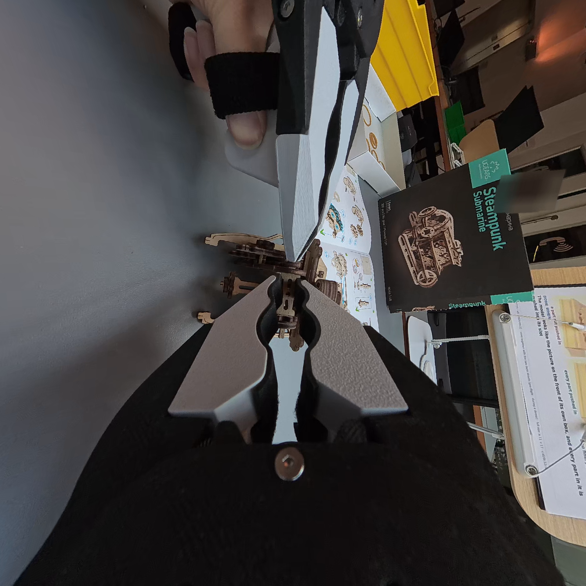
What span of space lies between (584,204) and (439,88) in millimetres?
3196

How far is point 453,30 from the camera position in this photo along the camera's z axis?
1.734 meters

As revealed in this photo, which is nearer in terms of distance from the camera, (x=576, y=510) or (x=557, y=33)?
(x=576, y=510)

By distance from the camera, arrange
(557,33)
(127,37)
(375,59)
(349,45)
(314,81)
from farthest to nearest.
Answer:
(557,33) → (375,59) → (127,37) → (349,45) → (314,81)

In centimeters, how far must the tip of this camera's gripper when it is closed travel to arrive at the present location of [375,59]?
45.1

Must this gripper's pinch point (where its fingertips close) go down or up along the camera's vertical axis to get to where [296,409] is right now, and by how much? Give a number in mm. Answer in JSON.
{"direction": "down", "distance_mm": 112}

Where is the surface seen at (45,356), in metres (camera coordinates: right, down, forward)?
(-0.104, 0.027, 0.103)

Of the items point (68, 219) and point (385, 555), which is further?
point (68, 219)

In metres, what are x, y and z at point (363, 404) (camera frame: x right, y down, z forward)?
(0.019, 0.030, 0.065)

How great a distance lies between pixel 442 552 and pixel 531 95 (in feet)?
7.508

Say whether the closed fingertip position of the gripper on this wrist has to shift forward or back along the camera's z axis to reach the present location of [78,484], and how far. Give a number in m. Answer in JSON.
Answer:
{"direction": "back", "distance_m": 0.102}

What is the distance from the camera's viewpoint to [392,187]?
416mm

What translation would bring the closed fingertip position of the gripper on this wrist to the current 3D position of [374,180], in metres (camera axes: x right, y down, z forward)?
(0.132, -0.167, 0.241)

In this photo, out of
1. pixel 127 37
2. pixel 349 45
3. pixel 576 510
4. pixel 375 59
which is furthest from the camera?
pixel 375 59

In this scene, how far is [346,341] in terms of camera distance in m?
0.085

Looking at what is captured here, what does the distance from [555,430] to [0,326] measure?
0.526 m

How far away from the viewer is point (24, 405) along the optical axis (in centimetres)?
9.7

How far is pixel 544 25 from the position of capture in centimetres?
434.3

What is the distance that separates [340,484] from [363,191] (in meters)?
0.401

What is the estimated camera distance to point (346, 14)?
10.5 cm

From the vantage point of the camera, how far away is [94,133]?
12.7 centimetres

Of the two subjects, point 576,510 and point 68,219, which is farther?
point 576,510

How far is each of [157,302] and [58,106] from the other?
103 millimetres

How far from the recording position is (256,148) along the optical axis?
0.414ft

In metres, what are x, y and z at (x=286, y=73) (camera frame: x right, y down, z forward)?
(-0.002, -0.085, 0.095)

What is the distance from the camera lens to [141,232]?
0.138 meters

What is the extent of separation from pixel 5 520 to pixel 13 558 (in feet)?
0.048
